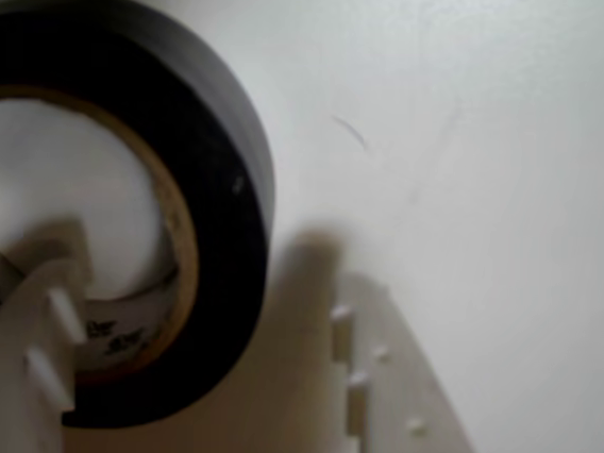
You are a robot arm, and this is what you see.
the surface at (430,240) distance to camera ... 12.0 centimetres
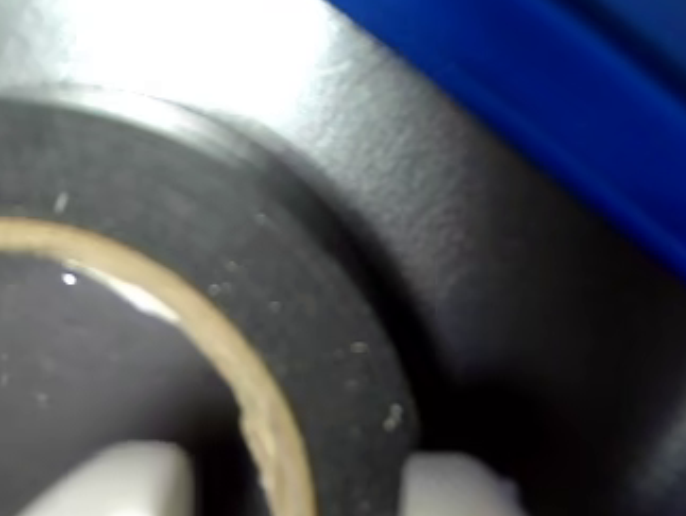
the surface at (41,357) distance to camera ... 11.4 centimetres
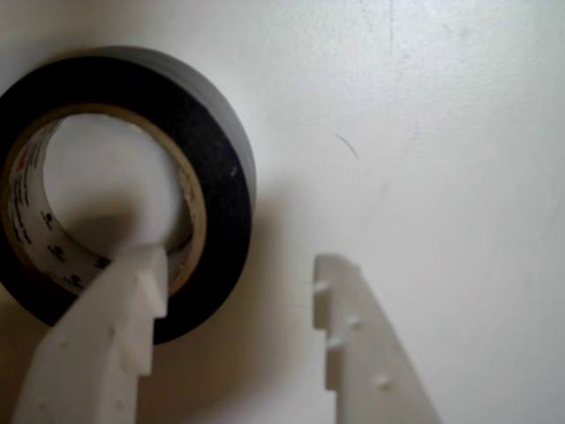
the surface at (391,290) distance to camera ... 12.8 centimetres
